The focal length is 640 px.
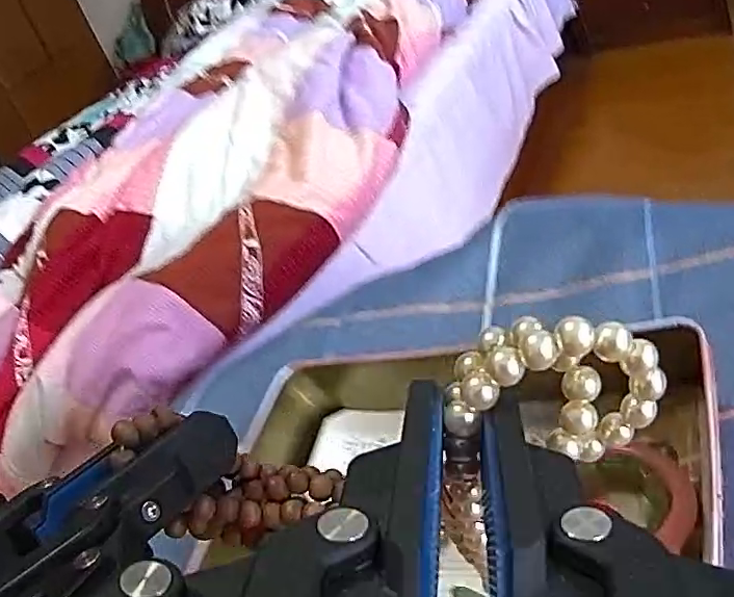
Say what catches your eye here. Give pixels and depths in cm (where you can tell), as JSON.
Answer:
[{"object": "white pearl necklace", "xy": [578, 375]}, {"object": "brown beads", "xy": [271, 490], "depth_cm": 17.1}, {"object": "red bangle", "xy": [656, 490]}, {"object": "tin", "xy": [703, 453]}]

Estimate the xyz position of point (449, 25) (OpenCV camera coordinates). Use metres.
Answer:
(0.163, -0.565, 1.235)

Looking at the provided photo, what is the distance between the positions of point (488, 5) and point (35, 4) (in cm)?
274.3

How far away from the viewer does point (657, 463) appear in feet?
0.717

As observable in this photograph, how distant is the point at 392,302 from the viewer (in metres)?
0.372

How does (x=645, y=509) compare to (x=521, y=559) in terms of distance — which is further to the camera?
(x=645, y=509)

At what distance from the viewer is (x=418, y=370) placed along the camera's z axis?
28.5cm

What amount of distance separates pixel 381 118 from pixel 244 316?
39.3 cm

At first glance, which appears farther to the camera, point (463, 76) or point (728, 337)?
point (463, 76)

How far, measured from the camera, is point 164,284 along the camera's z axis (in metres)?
0.658

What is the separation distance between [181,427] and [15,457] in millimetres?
713

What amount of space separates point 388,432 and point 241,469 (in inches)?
5.58

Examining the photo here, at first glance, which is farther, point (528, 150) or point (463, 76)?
point (528, 150)

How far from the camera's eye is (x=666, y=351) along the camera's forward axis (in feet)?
0.759

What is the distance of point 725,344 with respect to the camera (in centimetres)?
24.9

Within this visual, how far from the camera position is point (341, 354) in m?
0.358

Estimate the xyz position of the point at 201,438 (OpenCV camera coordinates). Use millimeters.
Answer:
(-44, 37, 164)

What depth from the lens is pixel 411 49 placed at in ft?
3.553
